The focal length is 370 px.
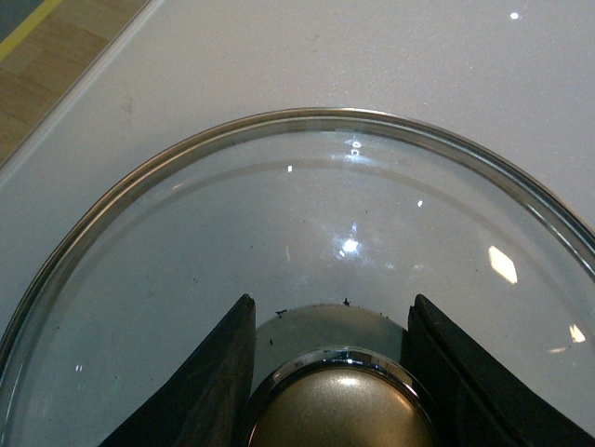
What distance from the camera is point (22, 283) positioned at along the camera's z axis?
156 millimetres

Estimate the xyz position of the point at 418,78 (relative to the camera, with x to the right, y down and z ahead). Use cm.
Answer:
(6.5, -8.0, 19.6)

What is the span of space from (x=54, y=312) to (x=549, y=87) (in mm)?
259

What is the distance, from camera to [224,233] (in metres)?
0.161

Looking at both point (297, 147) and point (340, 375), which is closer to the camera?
point (340, 375)

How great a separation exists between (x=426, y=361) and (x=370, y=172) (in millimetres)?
101

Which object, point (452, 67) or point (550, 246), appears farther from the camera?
point (452, 67)

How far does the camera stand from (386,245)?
158mm

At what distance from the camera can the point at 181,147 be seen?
16.0cm

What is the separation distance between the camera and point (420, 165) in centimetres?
16.8

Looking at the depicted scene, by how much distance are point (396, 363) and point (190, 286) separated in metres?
0.102

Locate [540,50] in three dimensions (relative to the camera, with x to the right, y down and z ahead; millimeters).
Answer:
(134, -98, 203)

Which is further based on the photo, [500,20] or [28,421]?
[500,20]

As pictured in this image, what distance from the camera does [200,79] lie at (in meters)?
0.197

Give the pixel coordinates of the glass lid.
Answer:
(278,223)

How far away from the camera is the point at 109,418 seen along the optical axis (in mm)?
138

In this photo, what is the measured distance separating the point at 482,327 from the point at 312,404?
10.0cm

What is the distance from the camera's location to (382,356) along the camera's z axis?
7.8cm
